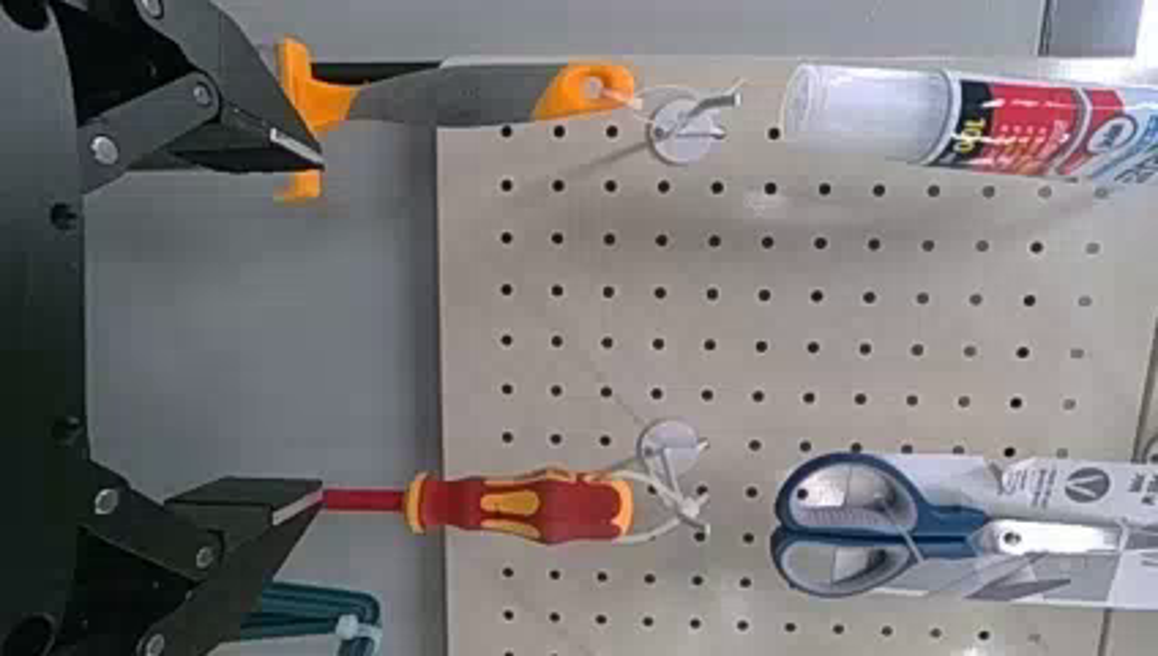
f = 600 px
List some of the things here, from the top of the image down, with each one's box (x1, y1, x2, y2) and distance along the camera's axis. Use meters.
- white hook: [653, 82, 743, 142]; 0.313 m
- white hook: [604, 421, 710, 544]; 0.345 m
- red yellow screwdriver: [322, 467, 634, 544]; 0.251 m

